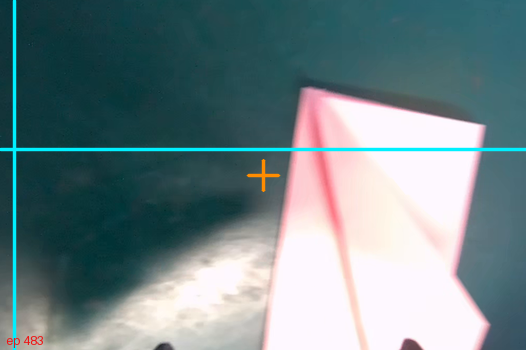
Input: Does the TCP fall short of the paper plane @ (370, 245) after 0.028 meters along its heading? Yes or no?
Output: Yes.
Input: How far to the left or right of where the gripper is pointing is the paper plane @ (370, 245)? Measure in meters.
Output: 0.038 meters right.
